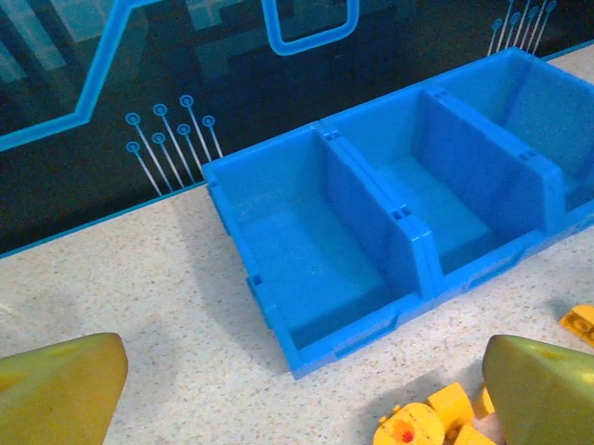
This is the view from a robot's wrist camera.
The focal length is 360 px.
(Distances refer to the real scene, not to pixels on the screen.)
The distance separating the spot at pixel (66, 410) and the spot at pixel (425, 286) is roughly 31.3 cm.
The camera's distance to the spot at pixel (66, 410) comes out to 7.2 cm.
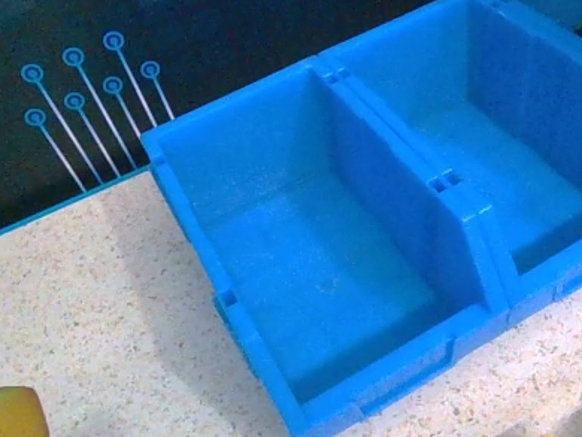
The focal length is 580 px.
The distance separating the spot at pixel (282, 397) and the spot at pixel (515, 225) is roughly 24.1 cm.
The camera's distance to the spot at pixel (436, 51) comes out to 49.5 cm.
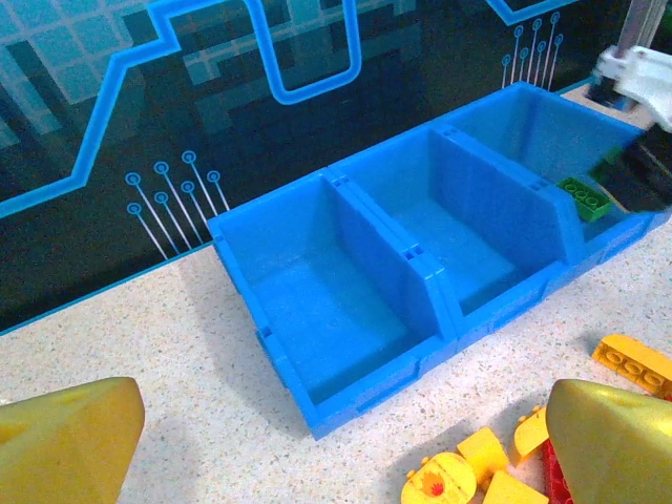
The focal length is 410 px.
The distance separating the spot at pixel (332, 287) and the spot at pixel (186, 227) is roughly 24.2 cm.
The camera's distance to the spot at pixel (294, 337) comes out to 45.6 cm.
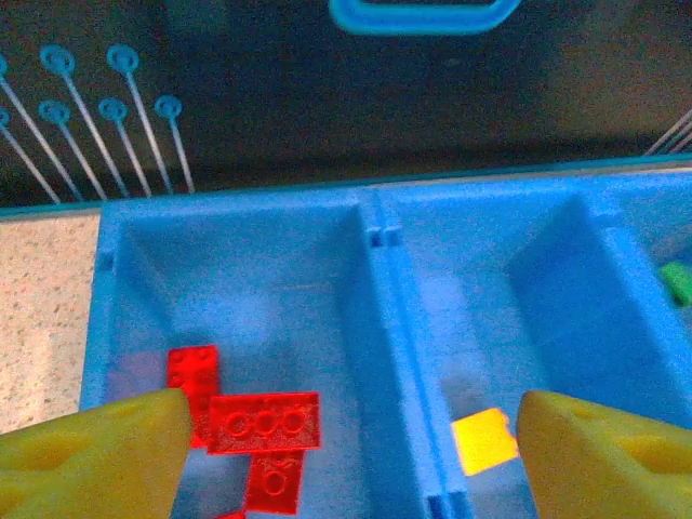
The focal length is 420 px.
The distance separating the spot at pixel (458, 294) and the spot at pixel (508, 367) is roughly 6.8 cm.
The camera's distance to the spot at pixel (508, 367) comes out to 32.8 cm.
